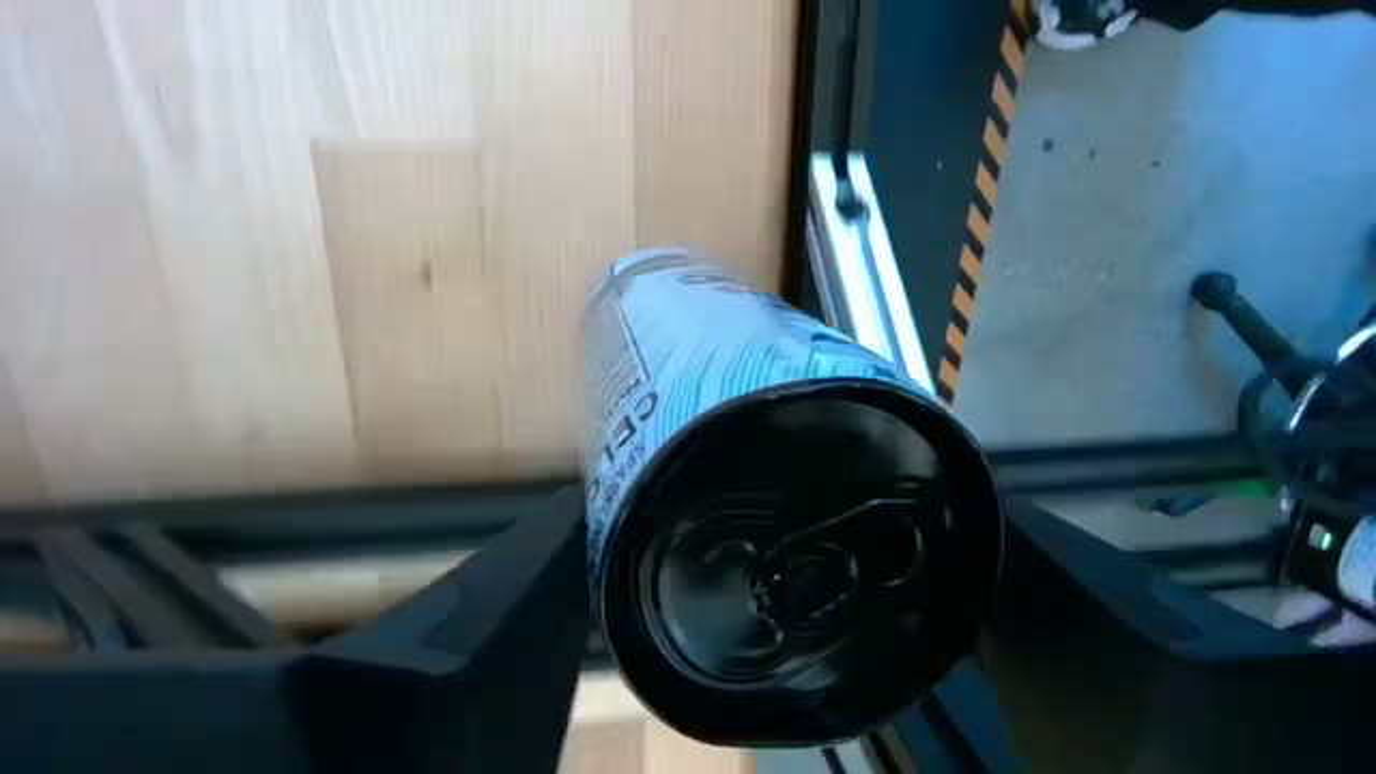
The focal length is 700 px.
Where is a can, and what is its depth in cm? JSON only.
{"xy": [796, 514], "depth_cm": 8.3}
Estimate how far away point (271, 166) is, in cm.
20.2
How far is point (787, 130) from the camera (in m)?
0.223
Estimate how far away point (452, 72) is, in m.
0.201
